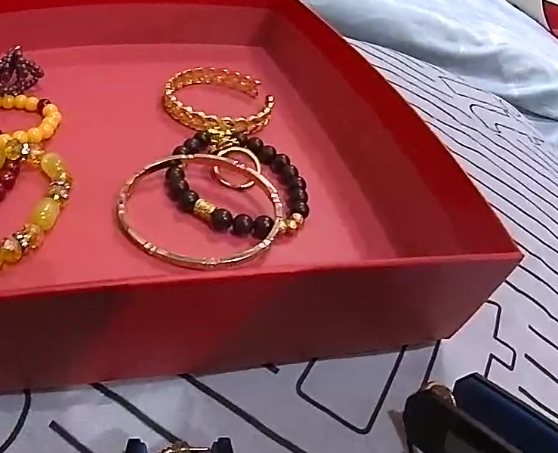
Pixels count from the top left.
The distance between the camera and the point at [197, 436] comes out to 12.1 cm.
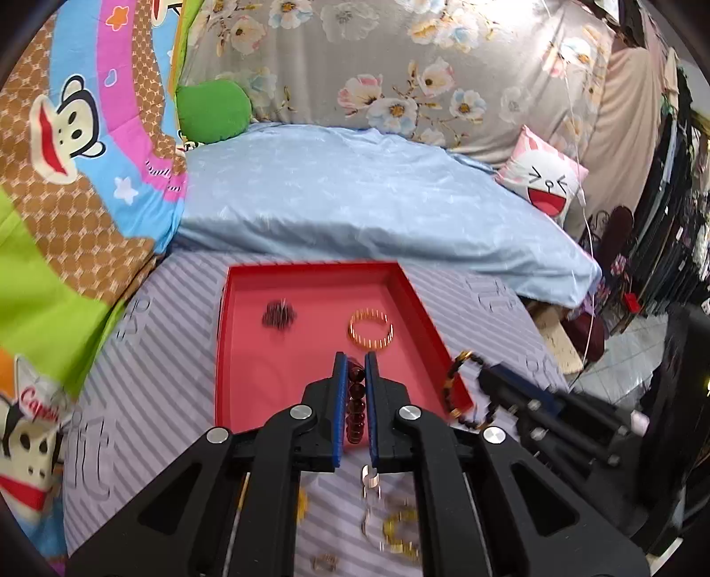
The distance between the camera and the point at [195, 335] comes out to 29.9 cm.
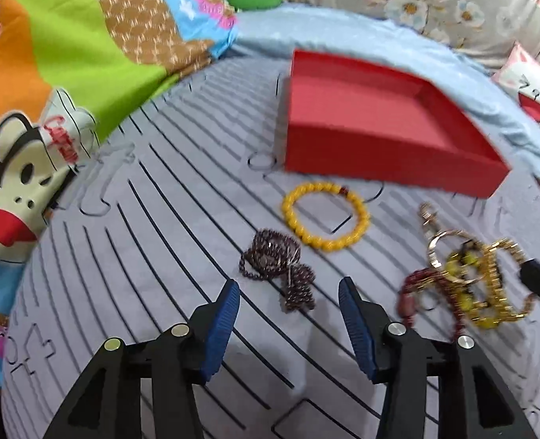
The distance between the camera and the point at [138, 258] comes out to 15.3 cm.
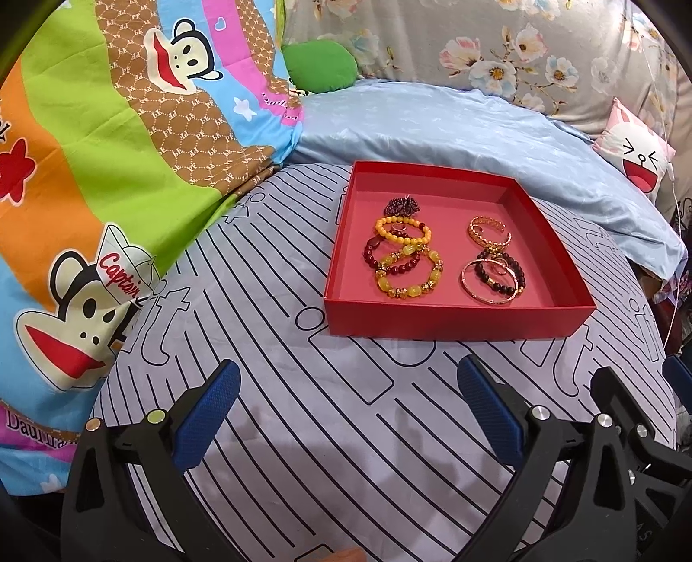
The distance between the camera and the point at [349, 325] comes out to 20.1 cm.
